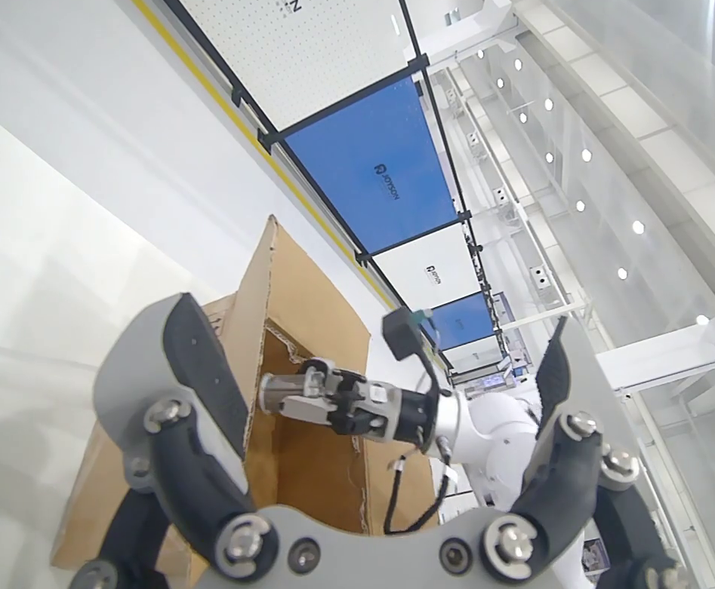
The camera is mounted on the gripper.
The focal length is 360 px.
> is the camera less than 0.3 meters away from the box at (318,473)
no
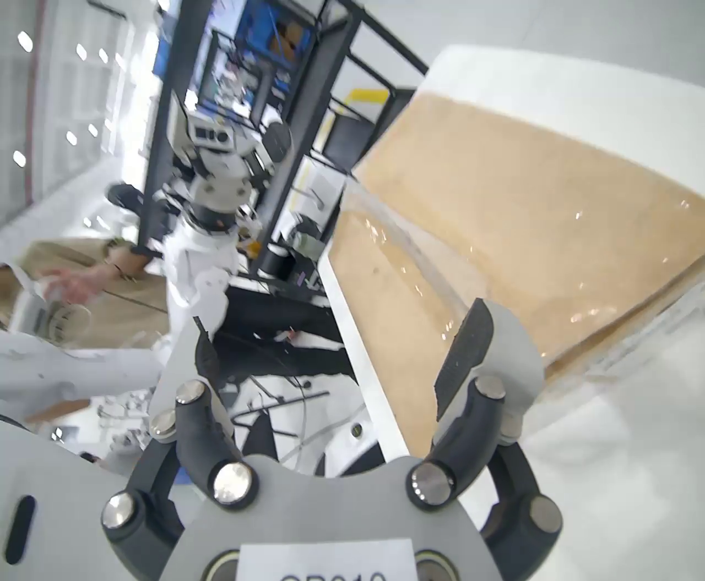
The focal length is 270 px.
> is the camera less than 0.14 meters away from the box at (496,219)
no
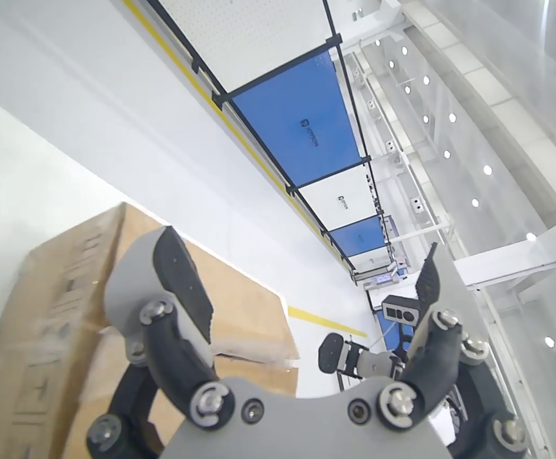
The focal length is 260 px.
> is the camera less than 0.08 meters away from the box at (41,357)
no
